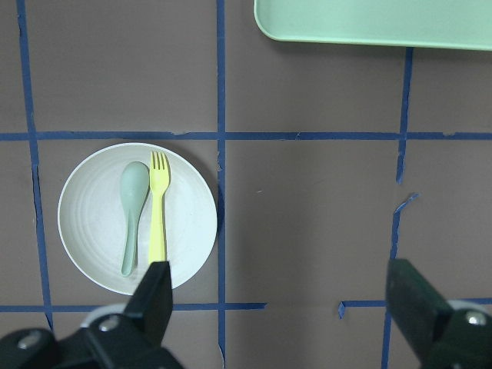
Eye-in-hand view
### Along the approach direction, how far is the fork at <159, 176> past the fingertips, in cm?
29.2

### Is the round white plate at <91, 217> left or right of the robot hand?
left

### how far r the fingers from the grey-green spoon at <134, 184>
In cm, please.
33.3

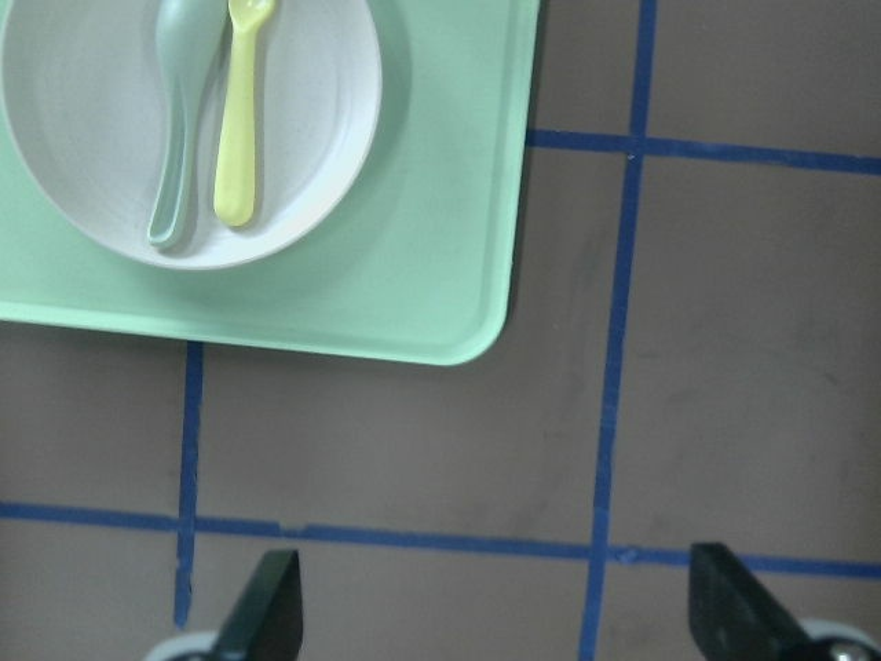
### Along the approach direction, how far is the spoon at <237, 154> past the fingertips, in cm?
20.2

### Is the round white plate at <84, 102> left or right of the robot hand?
left

